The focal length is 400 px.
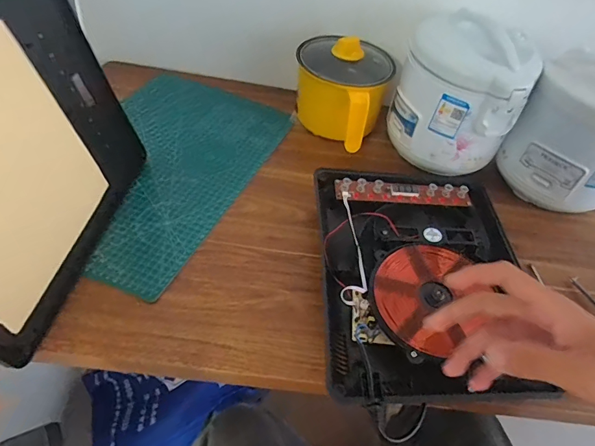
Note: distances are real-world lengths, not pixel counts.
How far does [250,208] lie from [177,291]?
6.71 inches

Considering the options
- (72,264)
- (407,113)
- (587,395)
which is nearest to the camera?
(587,395)

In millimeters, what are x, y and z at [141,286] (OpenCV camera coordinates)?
(-191, 79, 510)

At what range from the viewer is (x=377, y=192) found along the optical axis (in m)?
0.59

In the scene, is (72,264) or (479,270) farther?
(72,264)

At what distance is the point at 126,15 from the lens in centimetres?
96.4

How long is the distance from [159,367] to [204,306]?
0.08 metres

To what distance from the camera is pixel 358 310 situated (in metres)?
0.48

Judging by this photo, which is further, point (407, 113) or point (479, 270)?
point (407, 113)

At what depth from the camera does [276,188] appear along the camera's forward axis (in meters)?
0.66

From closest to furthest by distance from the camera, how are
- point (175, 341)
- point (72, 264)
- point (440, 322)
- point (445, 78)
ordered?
point (440, 322), point (175, 341), point (72, 264), point (445, 78)

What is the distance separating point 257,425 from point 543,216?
1.867 ft

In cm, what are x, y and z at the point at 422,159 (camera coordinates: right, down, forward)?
(22.0, -11.1, 68.5)

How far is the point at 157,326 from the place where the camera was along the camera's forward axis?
478mm

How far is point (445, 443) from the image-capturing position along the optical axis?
0.59m

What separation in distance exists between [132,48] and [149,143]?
0.47 m

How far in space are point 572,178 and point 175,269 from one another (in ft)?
2.01

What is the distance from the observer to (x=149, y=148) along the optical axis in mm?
680

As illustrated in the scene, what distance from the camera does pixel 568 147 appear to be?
0.57 metres

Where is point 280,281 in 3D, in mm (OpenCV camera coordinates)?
(-22, 77, 531)

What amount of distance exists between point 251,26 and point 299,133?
0.40m

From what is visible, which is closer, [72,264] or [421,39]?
[72,264]

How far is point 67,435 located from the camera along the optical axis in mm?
967
